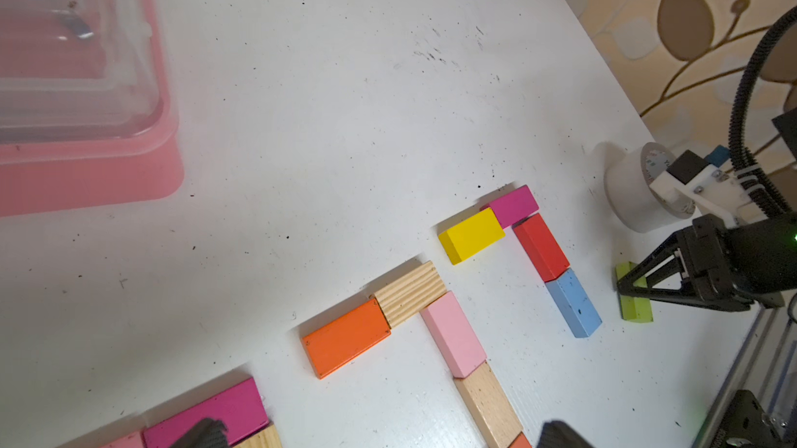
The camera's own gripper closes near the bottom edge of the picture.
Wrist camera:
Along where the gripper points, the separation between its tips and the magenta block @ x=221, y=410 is 0.070 m.
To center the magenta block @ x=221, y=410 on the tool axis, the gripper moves 0.097 m to the left and 0.077 m down.
